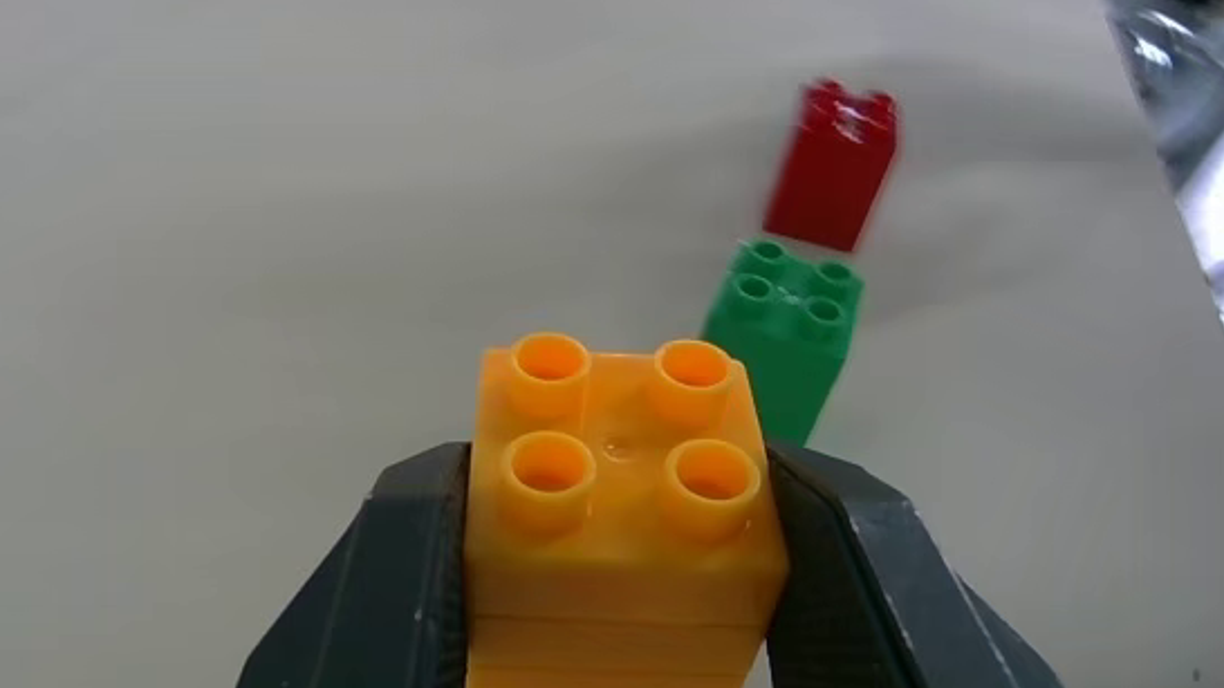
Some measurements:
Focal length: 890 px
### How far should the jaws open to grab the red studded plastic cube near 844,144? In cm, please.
2.9 cm, roughly.

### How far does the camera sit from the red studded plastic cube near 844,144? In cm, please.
It's 25.2 cm away.

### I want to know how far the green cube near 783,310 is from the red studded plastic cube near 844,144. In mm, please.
~88 mm

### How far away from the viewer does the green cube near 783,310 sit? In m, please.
Approximately 0.192 m.

